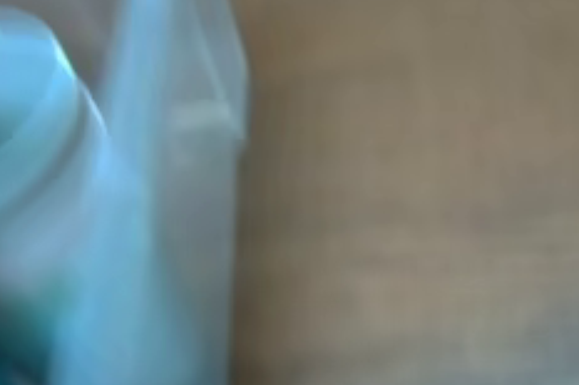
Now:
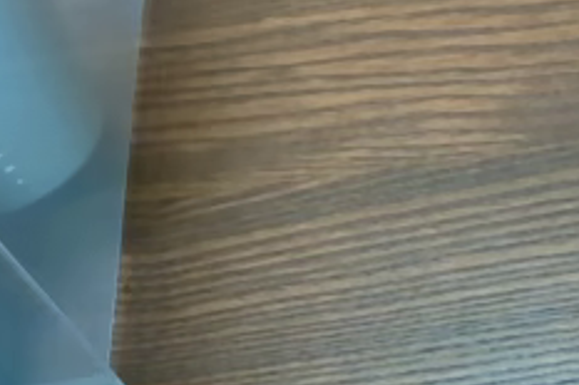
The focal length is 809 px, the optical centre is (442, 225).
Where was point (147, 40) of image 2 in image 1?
[236, 260]
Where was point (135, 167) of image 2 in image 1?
[232, 375]
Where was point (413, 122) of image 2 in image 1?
[454, 340]
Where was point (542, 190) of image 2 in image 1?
out of view
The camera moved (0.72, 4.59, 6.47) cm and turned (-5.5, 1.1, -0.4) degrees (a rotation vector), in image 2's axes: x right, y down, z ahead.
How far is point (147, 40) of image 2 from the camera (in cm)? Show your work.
Match in image 1: (236, 260)
Lens distortion: small
With the camera's turn undone = (236, 260) rotated by (5.5, -1.1, 0.4) degrees = (219, 181)
Shift in y = 181 − 40 = 141 px
Pixels from centre = 181 − 225 = -44 px
Depth = (focal length × move down − pixels from centre × move ahead) ÷ shift = (809 × 4.59 − (-44) × 6.47) ÷ 141 = (3713.31 − (-284.68)) ÷ 141 = 3997.99 ÷ 141 = 28.4 cm
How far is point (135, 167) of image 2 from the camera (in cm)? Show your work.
Match in image 1: (232, 375)
Lens distortion: small
With the camera's turn undone = (232, 375) rotated by (5.5, -1.1, 0.4) degrees = (217, 295)
Shift in y = 295 − 167 = 128 px
Pixels from centre = 295 − 225 = 70 px
Depth = (focal length × move down − pixels from centre × move ahead) ÷ shift = (809 × 4.59 − 70 × 6.47) ÷ 128 = (3713.31 − 452.9) ÷ 128 = 3260.41 ÷ 128 = 25.5 cm
